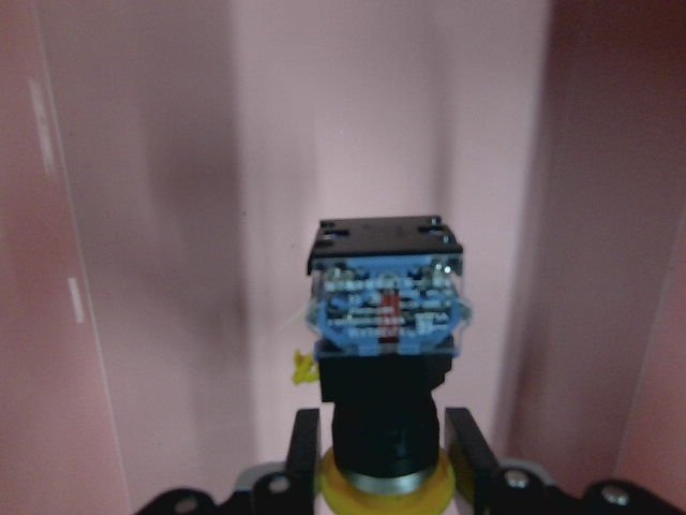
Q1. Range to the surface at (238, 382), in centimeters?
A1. That's 19.3 cm.

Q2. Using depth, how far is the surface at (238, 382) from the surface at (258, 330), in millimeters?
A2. Approximately 24 mm.

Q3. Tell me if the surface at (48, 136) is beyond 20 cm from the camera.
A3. No

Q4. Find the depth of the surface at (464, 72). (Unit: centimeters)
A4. That's 15.8 cm.

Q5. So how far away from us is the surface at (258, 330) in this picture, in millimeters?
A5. The surface at (258, 330) sits about 186 mm away.

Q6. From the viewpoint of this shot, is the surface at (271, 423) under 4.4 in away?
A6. No

